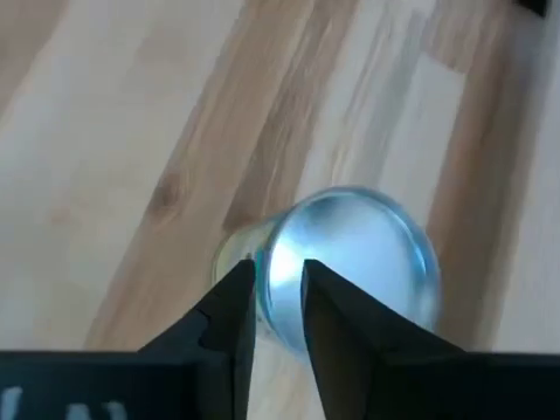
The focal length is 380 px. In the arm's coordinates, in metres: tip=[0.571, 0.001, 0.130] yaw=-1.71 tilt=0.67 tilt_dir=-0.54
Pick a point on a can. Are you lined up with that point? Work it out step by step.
Can: pixel (348, 228)
Going straight down, the gripper lands at: (202, 292)
Error right in the image ≈ 0.031 m
Error up in the image ≈ 0.017 m
Image right, in the arm's axes = (cos(yaw), sin(yaw)) = (cos(-1.71), sin(-1.71)) = (-0.139, -0.990)
Image up, in the arm's axes = (-sin(yaw), cos(yaw)) = (0.990, -0.139)
Move = error right * image right + error up * image up = 0.031 * (-0.139, -0.990) + 0.017 * (0.990, -0.139) = (0.013, -0.033) m
New position = tip + move = (0.571, 0.001) + (0.013, -0.033) = (0.584, -0.032) m
Length of the move = sqrt(0.013^2 + (-0.033)^2) = 0.035 m
Lined up (within 0.02 m)? 0.035 >= 0.02, so no
